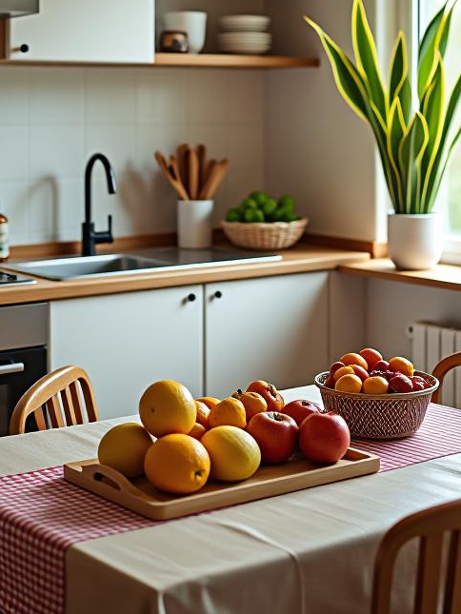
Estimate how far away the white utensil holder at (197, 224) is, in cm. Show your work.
Endpoints: (195, 200), (195, 249)
Actual size ≈ 18.2 cm
Apparent size = 249 - 200 = 49 px
Focal length ≈ 1170 px
Distance from the camera = focal length · actual size / apparent size = 1170 · 18.2 / 49 = 434.6 cm
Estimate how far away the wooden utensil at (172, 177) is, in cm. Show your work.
Endpoints: (155, 151), (189, 199)
Actual size ≈ 21.7 cm
Apparent size = √((189 - 155)² + (199 - 151)²) = 59 px
Distance from the camera = focal length · actual size / apparent size = 1170 · 21.7 / 59 = 430.3 cm
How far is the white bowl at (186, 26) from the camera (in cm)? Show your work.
Endpoints: (162, 30), (206, 30)
Actual size ≈ 16.0 cm
Apparent size = 206 - 162 = 44 px
Distance from the camera = focal length · actual size / apparent size = 1170 · 16.0 / 44 = 425.5 cm
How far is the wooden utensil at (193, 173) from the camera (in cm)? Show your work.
Endpoints: (194, 147), (193, 200)
Actual size ≈ 19.8 cm
Apparent size = √((194 - 193)² + (200 - 147)²) = 53 px
Distance from the camera = focal length · actual size / apparent size = 1170 · 19.8 / 53 = 437.1 cm
